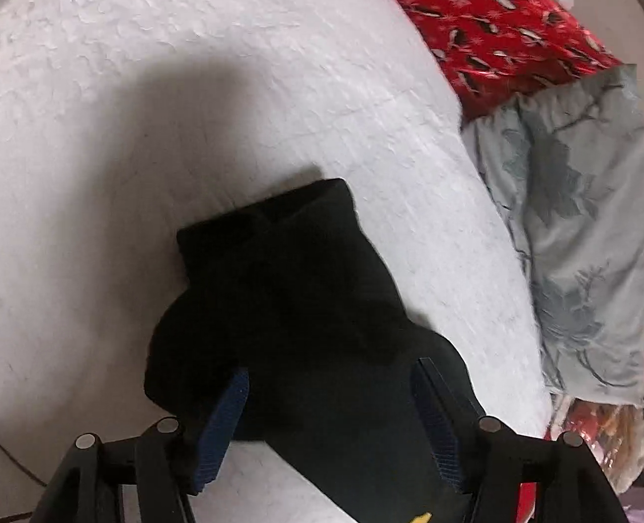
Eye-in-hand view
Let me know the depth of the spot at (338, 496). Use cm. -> 16.8 cm
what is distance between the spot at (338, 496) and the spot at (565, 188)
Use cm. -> 41.1 cm
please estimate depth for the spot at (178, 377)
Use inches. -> 4.7 in
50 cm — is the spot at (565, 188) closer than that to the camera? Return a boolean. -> true
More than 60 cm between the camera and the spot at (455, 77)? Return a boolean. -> false
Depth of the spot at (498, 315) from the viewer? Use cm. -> 32.6 cm
